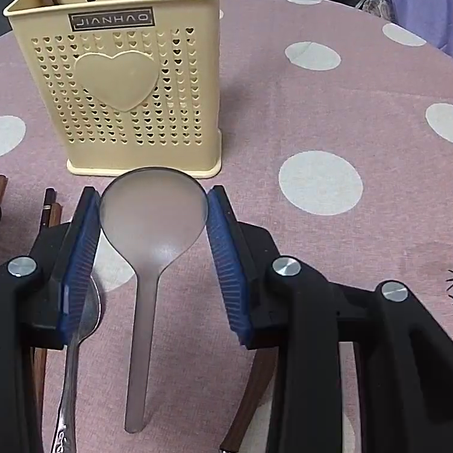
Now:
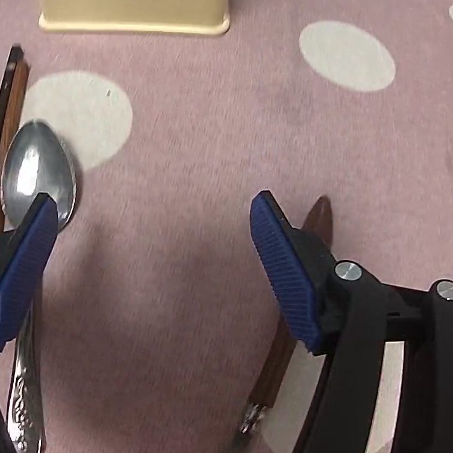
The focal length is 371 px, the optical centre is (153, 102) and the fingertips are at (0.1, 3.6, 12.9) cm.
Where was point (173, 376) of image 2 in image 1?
[168, 431]
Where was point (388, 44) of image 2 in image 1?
[359, 165]
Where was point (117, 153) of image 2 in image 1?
[131, 278]
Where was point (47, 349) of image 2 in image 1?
[81, 412]
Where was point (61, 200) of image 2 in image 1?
[90, 311]
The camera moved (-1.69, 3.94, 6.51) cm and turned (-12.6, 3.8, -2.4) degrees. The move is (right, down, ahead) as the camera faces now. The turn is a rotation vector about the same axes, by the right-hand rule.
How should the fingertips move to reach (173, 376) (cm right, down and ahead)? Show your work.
Match in image 1: (168, 431)
Lens distortion: too large to triangulate
Depth by eye ≈ 11.2 cm
Right of the camera ≈ 0.7 cm
Down from the camera ≈ 10.4 cm
From the fingertips = (right, down, depth) - fingertips = (0.7, 10.4, 11.2) - (0.1, 3.6, 12.9) = (0.6, 6.8, -1.7) cm
If I closed now, would that point be between the fingertips? no
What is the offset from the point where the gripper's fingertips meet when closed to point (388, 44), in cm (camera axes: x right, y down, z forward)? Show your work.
Match in image 1: (359, 165)
Lens distortion: too large to triangulate
Depth by eye ≈ 22.9 cm
Right of the camera ≈ 17.1 cm
Down from the camera ≈ -4.3 cm
From the fingertips = (right, down, depth) - fingertips = (17.1, -4.3, 22.9) - (0.1, 3.6, 12.9) = (17.0, -7.9, 10.0) cm
If I closed now, would that point be between the fingertips? no
